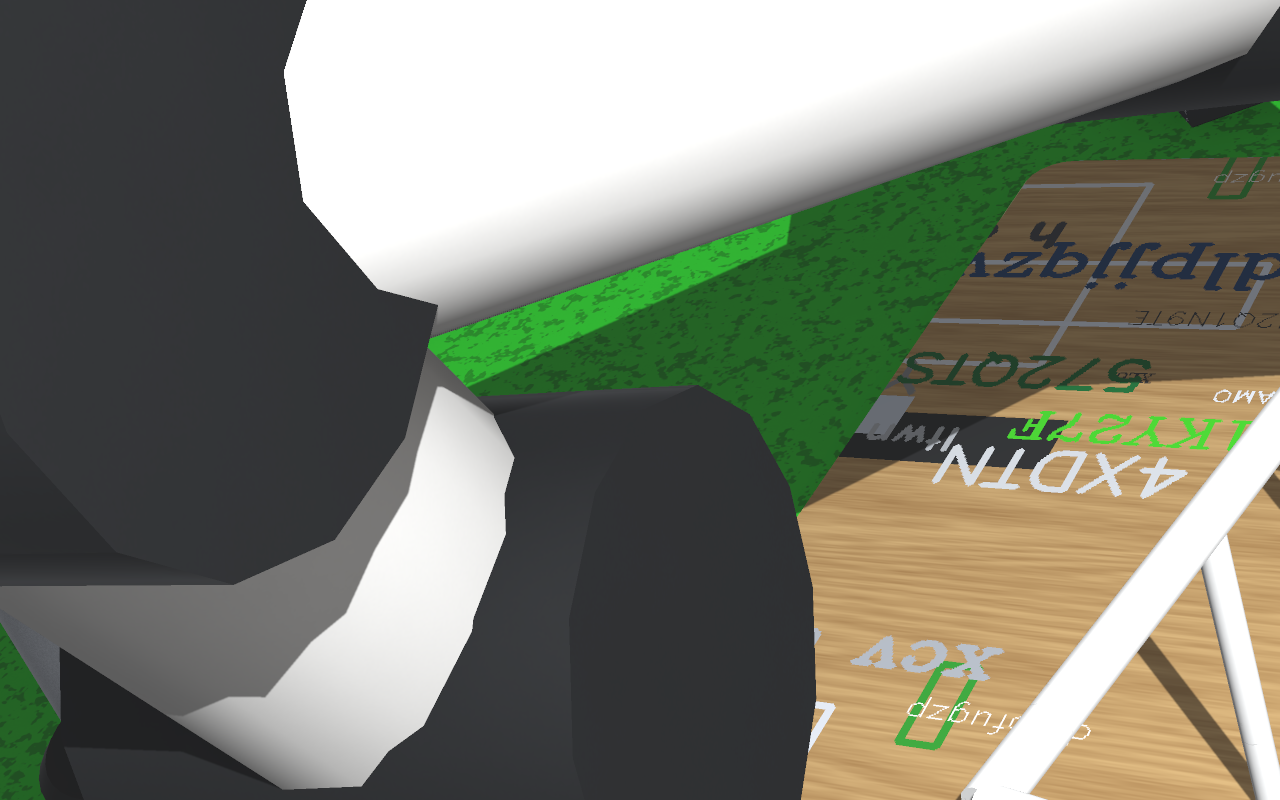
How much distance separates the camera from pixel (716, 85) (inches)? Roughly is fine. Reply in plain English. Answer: 13 inches.
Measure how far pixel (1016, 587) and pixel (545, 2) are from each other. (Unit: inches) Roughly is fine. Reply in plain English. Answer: They're about 14 inches apart.
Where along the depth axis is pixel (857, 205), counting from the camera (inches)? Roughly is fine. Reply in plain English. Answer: Estimated at 34 inches.
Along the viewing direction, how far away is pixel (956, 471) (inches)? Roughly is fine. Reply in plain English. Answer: The depth is 27 inches.
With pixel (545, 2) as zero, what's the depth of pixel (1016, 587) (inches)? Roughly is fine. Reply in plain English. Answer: Pixel (1016, 587) is farther by 13 inches.
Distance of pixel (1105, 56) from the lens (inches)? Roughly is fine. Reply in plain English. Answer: Looks like 15 inches.
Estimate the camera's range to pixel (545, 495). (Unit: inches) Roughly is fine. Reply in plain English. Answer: That's 15 inches.
